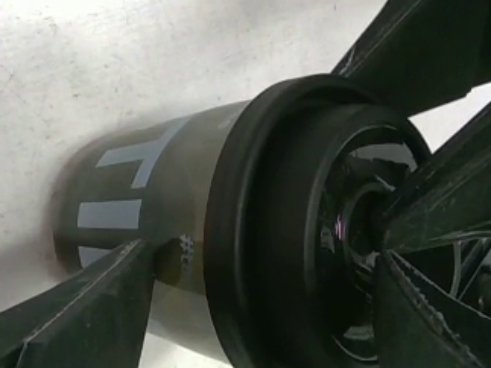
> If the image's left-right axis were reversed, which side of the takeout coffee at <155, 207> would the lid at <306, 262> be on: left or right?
Left
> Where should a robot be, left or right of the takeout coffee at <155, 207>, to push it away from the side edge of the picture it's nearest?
Left
